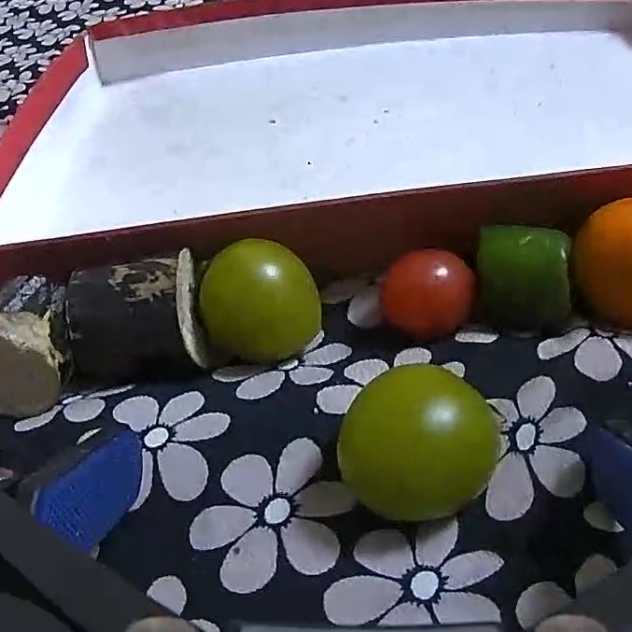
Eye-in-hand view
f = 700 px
<question>If the arm must stay on the far side of the green chunk from the green fruit at 260,299, which side of the green chunk should it be on, right or left?</question>
<answer>right</answer>
<question>Filling the blank in 'the green chunk is to the ___ of the green fruit at 260,299', which word makes it false, right or left?</question>
<answer>left</answer>
